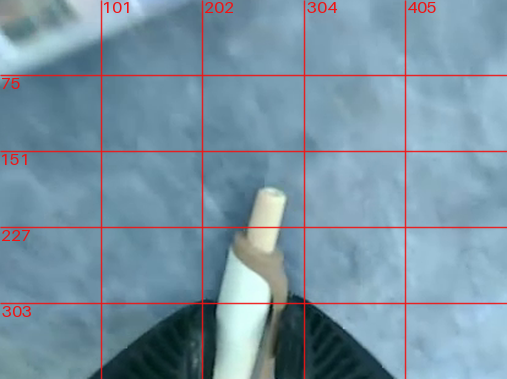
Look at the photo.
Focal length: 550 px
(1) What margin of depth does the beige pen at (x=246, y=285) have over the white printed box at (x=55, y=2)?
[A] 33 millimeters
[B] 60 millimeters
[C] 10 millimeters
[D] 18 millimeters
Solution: A
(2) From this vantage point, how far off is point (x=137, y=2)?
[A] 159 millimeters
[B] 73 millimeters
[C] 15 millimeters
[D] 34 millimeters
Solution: B
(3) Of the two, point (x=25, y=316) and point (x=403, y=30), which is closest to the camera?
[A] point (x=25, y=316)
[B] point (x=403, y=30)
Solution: B
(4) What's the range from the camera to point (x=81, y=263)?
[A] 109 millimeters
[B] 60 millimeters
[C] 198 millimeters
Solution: A
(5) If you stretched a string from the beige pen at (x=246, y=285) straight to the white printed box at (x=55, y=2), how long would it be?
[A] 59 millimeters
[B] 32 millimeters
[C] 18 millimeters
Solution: A
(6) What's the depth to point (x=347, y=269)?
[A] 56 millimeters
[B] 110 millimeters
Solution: B
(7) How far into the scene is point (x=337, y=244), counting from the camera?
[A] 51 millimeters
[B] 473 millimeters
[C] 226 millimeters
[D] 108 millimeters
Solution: D
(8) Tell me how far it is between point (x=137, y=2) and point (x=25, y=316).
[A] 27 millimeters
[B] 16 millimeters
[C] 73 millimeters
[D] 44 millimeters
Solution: C
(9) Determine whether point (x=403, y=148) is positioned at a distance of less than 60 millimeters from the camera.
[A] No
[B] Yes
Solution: A
